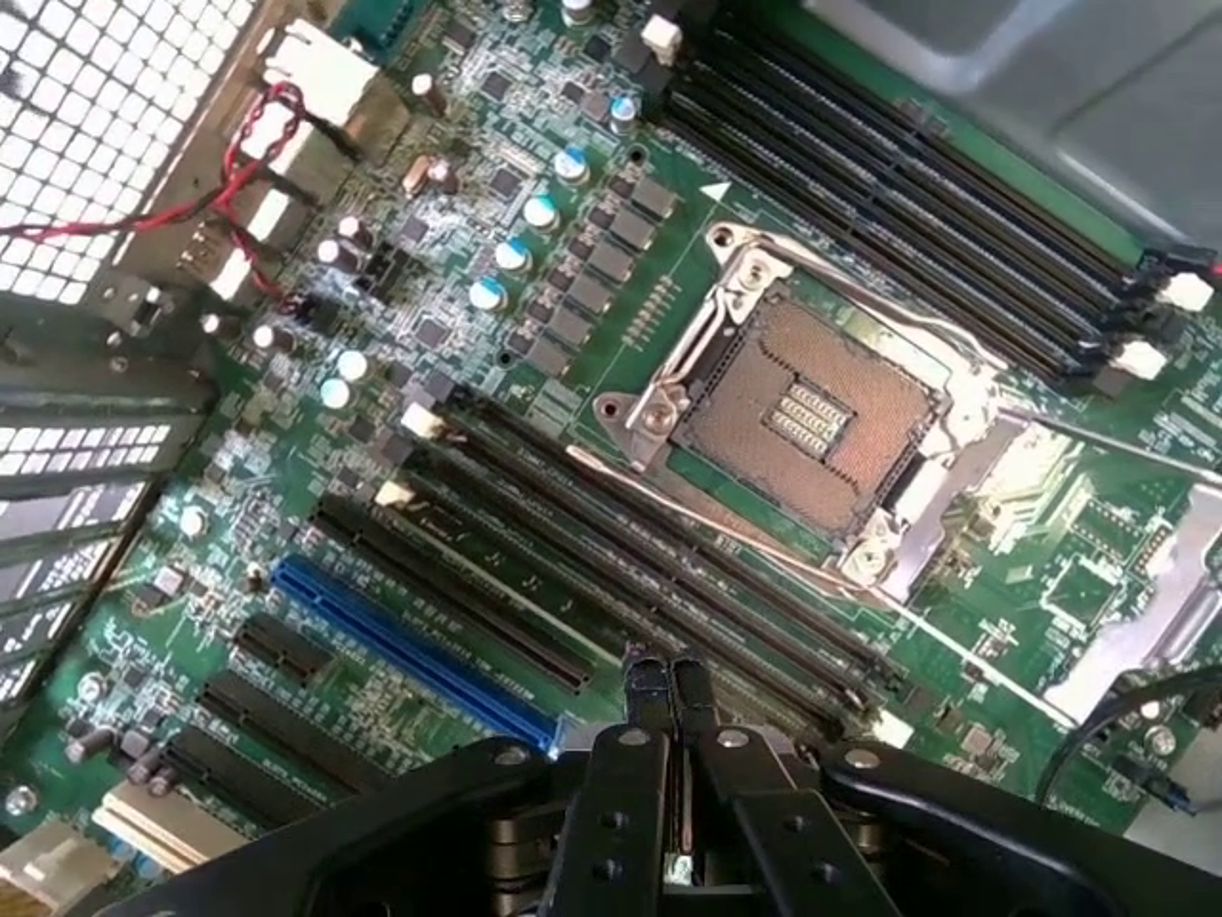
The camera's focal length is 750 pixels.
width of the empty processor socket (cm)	5.7
